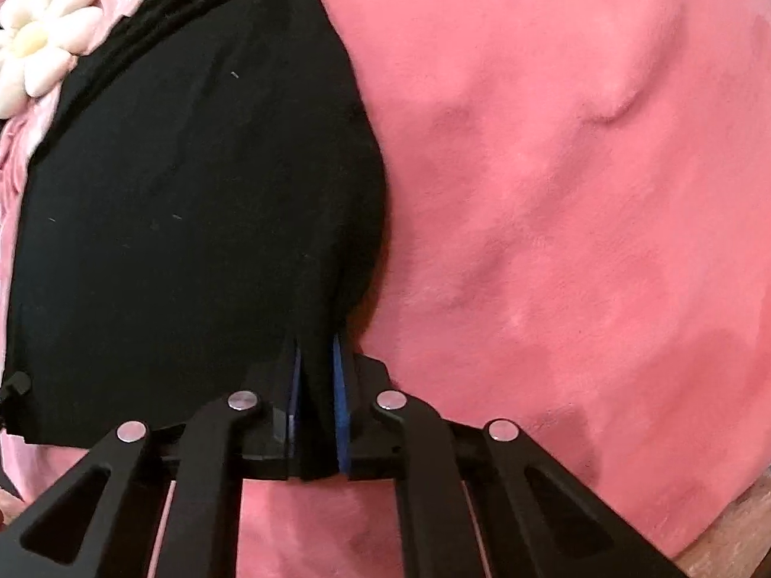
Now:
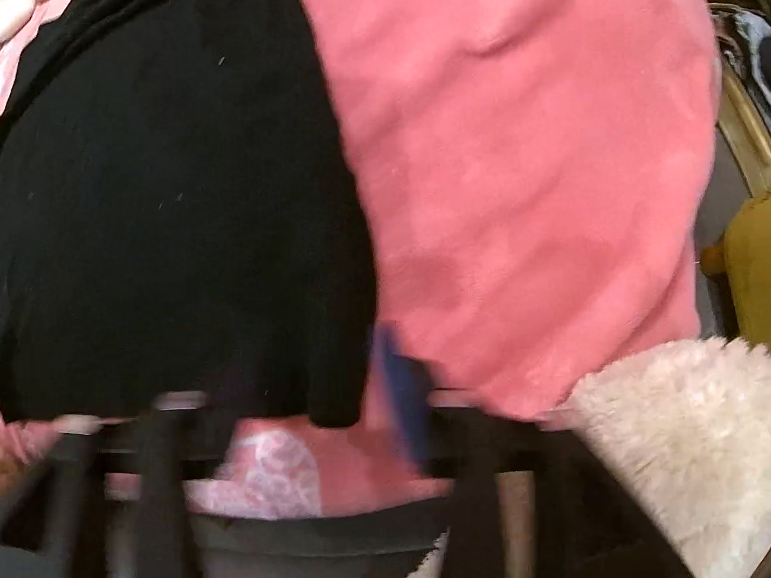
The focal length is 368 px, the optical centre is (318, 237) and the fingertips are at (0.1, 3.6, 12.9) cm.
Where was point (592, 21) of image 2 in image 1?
[708, 59]
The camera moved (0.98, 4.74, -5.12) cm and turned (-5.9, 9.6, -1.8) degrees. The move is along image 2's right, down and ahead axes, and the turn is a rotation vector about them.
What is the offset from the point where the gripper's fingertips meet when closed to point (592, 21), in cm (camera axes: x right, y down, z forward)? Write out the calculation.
Match in image 1: (708, 59)
Lens distortion: too large to triangulate
Depth ~ 16.3 cm
Right of the camera ~ 18.6 cm
Down from the camera ~ -14.6 cm
From the fingertips = (right, down, depth) - fingertips = (18.6, -14.6, 16.3) - (0.1, 3.6, 12.9) = (18.5, -18.2, 3.4) cm
Is that point where the fingertips would close? no
